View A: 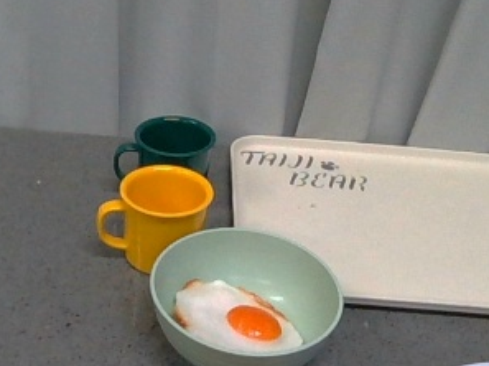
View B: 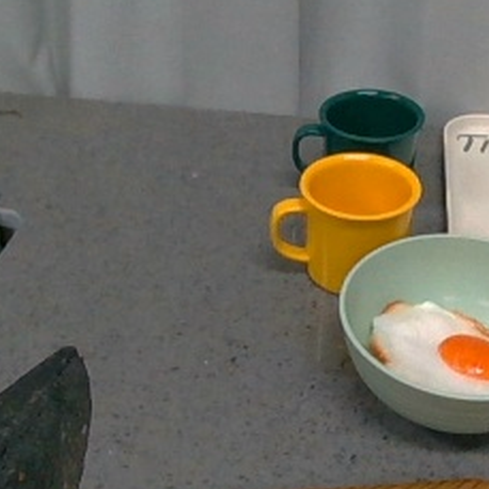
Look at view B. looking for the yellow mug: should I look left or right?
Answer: right
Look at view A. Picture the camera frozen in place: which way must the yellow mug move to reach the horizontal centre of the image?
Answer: right
